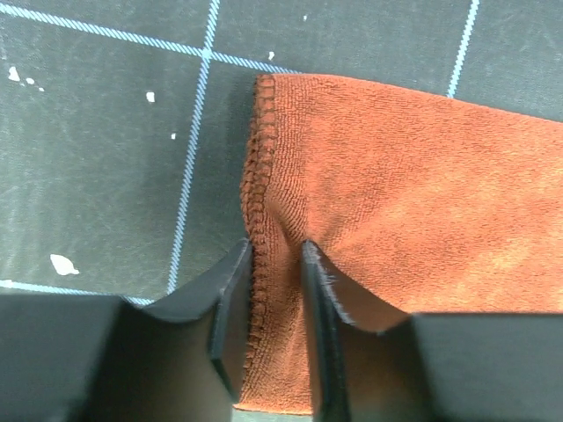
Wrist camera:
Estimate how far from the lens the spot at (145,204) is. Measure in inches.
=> Maybe 5.7 in.
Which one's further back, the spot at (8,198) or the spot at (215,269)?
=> The spot at (8,198), by depth.
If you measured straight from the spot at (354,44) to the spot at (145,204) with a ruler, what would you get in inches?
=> It's about 4.3 in.
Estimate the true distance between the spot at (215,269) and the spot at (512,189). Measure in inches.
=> ~5.1 in
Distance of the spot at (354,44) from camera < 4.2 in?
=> No.
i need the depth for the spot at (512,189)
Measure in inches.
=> Somewhere near 5.8 in.
